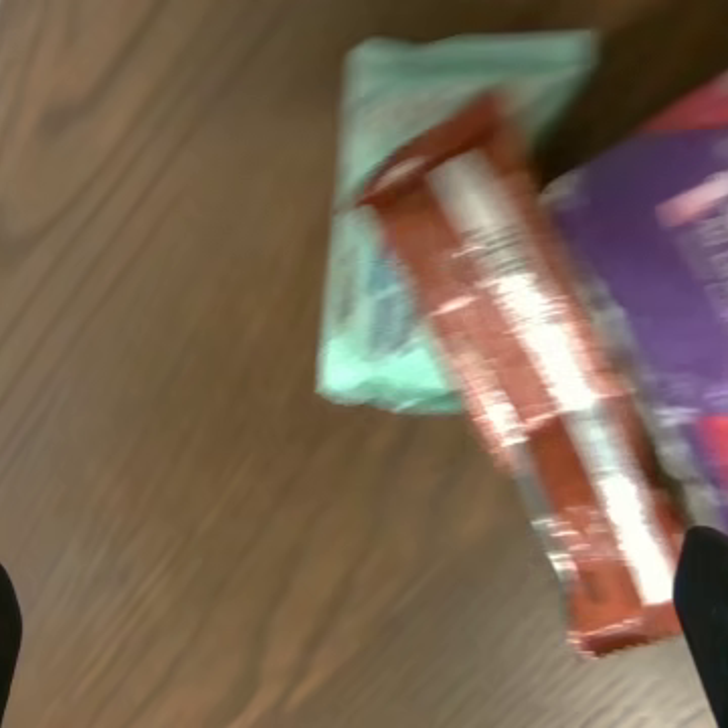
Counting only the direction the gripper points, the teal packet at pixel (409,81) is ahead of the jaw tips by 15.9 centimeters.
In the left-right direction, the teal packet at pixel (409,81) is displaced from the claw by 2.6 centimeters right.
